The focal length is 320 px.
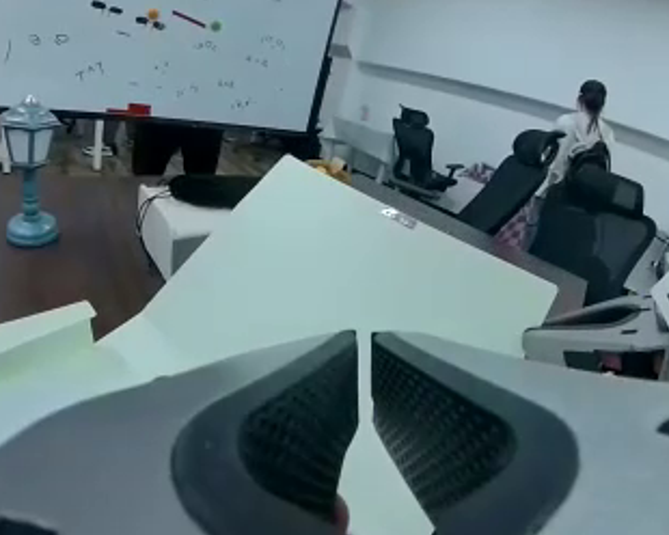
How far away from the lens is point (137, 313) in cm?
34.4

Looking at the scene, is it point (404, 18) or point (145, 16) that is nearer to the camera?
point (145, 16)

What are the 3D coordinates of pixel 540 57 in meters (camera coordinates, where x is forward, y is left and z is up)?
(2.244, -1.949, 1.864)

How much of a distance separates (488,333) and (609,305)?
0.340ft

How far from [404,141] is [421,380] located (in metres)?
2.94

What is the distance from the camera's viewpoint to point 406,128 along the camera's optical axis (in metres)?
2.65

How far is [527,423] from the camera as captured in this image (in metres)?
0.06

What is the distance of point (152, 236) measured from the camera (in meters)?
0.40

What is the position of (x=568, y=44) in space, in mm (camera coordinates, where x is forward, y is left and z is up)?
(2041, -2159, 1907)

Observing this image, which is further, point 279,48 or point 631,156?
point 631,156

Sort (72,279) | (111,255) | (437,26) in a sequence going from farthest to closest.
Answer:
(437,26) → (111,255) → (72,279)

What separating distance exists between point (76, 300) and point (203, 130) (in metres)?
1.17

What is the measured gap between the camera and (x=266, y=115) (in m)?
1.02

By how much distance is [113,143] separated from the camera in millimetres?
2615

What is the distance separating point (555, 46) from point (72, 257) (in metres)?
3.54

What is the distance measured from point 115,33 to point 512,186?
4.629 ft

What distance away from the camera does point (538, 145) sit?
1.06 metres

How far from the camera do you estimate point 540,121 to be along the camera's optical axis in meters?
2.55

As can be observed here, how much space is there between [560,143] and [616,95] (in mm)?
1998

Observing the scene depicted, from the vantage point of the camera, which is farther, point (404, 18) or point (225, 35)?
point (404, 18)

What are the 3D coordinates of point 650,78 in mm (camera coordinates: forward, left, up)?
(1719, -2726, 1415)

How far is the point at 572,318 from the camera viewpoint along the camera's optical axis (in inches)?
9.37

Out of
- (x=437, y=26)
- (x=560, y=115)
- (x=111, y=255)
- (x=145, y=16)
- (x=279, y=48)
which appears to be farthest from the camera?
(x=437, y=26)
